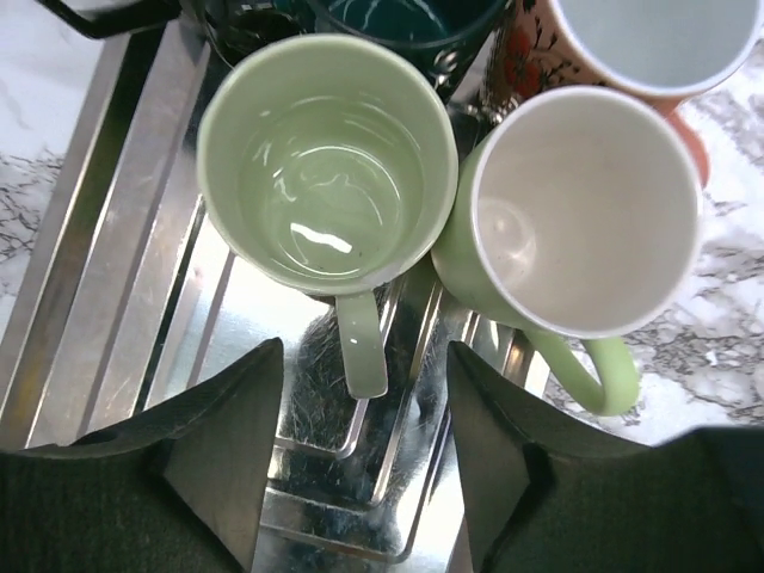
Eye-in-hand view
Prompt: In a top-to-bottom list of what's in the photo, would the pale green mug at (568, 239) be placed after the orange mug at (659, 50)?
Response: Yes.

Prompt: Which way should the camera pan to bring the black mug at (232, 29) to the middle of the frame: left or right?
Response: Left.

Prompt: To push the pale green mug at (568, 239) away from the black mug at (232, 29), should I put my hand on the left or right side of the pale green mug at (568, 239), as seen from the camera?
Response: Left.

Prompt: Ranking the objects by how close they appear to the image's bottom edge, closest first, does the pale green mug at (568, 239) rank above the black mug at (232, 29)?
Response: Yes.

